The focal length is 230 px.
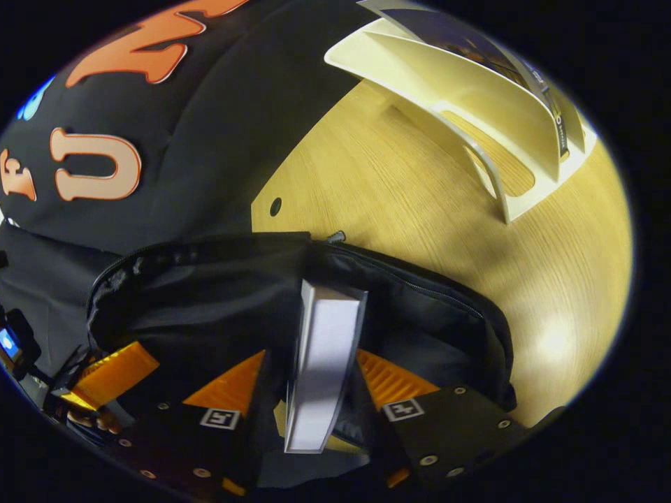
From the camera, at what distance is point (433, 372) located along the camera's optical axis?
0.165m

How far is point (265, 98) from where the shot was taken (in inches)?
14.03

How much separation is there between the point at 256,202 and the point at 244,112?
1.091ft

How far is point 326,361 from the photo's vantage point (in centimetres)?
10.8

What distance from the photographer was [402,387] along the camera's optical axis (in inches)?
3.32

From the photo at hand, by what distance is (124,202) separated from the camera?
407mm

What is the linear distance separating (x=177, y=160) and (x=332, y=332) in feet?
1.815

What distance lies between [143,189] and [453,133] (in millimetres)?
667

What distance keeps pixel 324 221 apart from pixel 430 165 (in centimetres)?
21.4

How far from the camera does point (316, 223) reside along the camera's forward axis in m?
0.415

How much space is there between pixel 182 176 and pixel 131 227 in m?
0.308

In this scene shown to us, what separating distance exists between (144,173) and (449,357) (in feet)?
2.276

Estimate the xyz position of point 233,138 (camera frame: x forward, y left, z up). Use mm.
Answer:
(423, 225, 305)

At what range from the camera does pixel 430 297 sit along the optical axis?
0.636 feet

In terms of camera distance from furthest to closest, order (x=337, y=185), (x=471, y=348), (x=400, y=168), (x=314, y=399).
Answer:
(x=337, y=185)
(x=400, y=168)
(x=471, y=348)
(x=314, y=399)

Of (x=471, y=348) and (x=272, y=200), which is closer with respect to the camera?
(x=471, y=348)

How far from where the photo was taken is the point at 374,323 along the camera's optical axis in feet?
0.713

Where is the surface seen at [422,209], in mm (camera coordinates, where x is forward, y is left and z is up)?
(267, -113, 59)

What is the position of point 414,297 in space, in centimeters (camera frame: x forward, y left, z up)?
(20.3, -7.7, -4.8)

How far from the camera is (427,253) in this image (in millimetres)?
254

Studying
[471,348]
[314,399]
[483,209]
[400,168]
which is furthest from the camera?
[400,168]

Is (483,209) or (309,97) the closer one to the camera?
(483,209)

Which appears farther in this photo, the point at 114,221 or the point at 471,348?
the point at 114,221
